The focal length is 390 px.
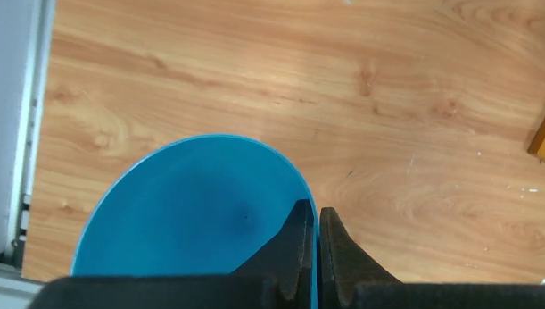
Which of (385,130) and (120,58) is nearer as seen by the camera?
(385,130)

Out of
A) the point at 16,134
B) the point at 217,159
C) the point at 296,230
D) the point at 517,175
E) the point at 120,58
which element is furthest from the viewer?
the point at 16,134

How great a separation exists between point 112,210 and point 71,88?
1.041 feet

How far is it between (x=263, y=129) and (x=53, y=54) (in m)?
0.23

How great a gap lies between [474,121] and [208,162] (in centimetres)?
31.5

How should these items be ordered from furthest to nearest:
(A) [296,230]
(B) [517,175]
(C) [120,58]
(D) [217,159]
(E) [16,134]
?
(E) [16,134]
(C) [120,58]
(B) [517,175]
(D) [217,159]
(A) [296,230]

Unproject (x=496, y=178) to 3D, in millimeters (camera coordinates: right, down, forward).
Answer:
(231, 24, 372)

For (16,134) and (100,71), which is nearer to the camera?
(100,71)

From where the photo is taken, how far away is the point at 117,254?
150 millimetres

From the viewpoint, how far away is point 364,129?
385 mm

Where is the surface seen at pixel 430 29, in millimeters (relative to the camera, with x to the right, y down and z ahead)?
(156, -123, 369)

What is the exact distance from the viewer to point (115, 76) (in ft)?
1.36

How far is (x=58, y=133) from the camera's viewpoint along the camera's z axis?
42.7cm

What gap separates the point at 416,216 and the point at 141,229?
0.31 m

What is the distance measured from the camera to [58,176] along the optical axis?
0.43 metres

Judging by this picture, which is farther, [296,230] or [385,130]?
[385,130]

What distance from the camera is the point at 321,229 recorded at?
0.383 feet

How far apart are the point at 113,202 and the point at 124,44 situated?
301mm

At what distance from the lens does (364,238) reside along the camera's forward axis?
0.40 m

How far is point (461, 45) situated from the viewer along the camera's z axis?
1.200ft

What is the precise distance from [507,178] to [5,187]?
55.7 cm

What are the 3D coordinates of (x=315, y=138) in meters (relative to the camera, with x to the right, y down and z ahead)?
(0.045, -0.016, 0.393)

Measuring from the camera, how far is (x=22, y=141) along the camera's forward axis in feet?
1.51
